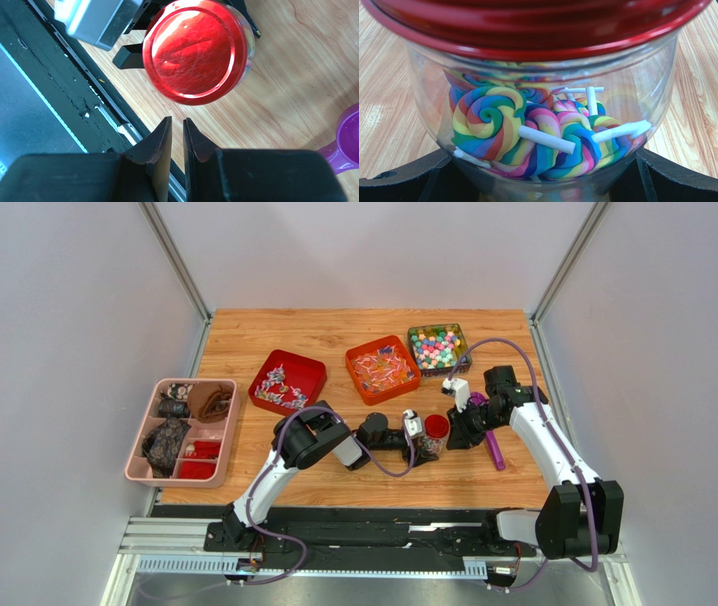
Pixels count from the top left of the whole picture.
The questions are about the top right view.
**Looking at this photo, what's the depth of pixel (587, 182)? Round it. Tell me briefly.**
The range from the camera to pixel (587, 182) is 8 cm.

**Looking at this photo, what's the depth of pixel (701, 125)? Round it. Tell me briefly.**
The range from the camera to pixel (701, 125) is 16 cm.

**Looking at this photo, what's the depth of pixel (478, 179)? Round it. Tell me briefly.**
The range from the camera to pixel (478, 179) is 9 cm.

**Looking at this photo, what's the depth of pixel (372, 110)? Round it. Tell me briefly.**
The range from the camera to pixel (372, 110) is 17 cm.

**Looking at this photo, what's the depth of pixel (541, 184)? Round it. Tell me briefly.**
The range from the camera to pixel (541, 184) is 7 cm.

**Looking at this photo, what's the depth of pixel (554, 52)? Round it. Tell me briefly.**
The range from the camera to pixel (554, 52) is 6 cm.

